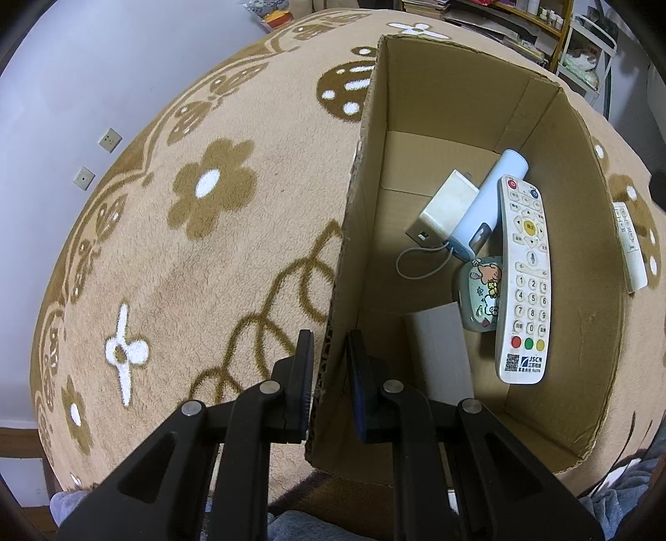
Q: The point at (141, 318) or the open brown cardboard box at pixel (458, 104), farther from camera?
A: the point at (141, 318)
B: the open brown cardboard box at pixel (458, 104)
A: A
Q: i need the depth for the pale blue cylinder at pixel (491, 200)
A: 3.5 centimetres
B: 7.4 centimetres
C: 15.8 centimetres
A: C
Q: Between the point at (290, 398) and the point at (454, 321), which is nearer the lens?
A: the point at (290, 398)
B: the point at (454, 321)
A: A
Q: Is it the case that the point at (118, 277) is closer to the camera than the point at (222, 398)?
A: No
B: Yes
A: A
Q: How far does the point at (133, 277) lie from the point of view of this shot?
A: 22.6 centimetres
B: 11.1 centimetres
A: A
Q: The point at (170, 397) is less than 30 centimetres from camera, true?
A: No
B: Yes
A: B
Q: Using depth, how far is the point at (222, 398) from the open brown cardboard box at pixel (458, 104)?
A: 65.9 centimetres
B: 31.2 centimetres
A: B
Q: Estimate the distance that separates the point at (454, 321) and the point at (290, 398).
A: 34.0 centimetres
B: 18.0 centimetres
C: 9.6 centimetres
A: C
